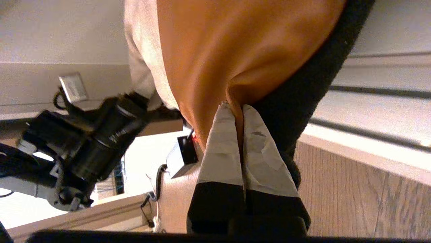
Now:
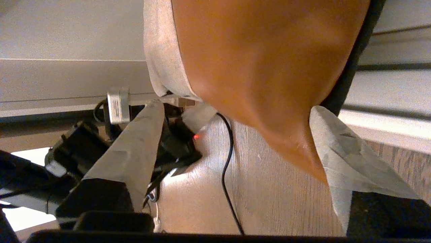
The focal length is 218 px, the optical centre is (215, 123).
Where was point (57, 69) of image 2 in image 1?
[55, 72]
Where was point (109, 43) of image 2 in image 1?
[107, 45]
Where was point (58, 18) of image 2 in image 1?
[55, 21]
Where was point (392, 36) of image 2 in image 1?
[397, 60]
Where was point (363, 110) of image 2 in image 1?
[364, 135]
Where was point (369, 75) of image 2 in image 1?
[372, 99]
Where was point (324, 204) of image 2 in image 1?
[321, 220]
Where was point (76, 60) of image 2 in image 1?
[74, 63]
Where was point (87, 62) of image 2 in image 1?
[85, 66]
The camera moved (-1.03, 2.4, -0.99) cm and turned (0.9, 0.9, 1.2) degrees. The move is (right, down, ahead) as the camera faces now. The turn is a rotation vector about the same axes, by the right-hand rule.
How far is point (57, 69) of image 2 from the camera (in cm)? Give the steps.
In image 1: (55, 72)
Lens distortion: small
Without the rotation = (55, 72) rotated by (-0.9, -0.9, -1.2) degrees = (49, 78)
Parallax in y = 78 − 69 = 9 px, too small to triangulate
Depth ≈ 47.5 cm
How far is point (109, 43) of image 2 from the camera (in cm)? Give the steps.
In image 1: (107, 45)
Lens distortion: small
Without the rotation = (107, 45) rotated by (-0.9, -0.9, -1.2) degrees = (102, 51)
Parallax in y = 51 − 43 = 8 px, too small to triangulate
Depth ≈ 51.7 cm
